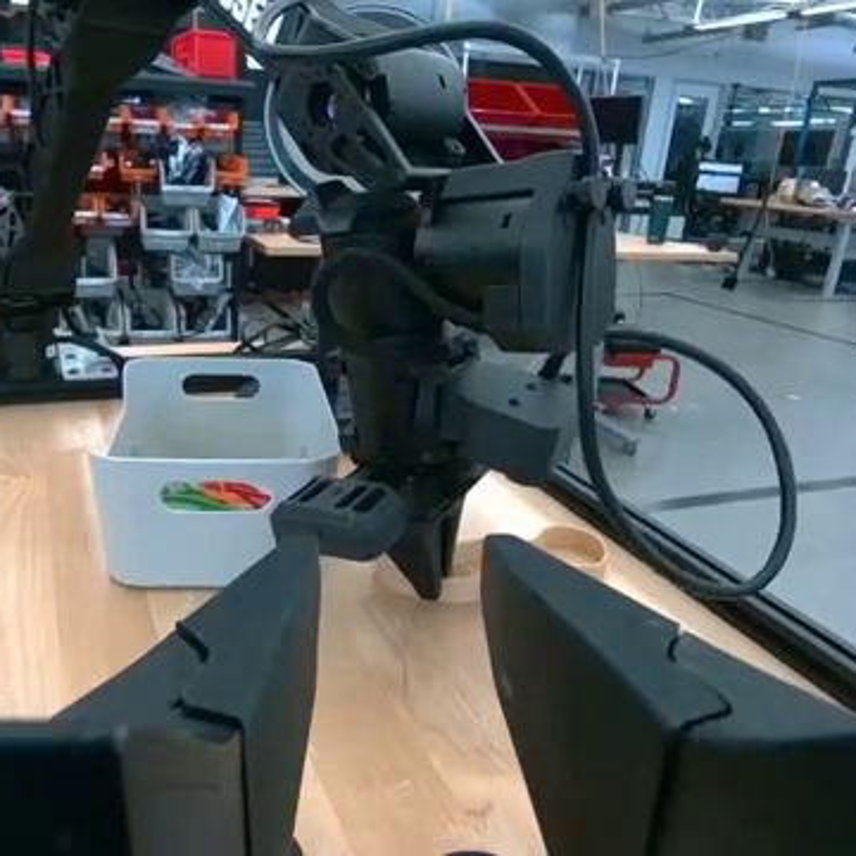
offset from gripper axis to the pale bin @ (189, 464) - Left: 79 mm, then down: 96 mm.
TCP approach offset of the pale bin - 265 mm.
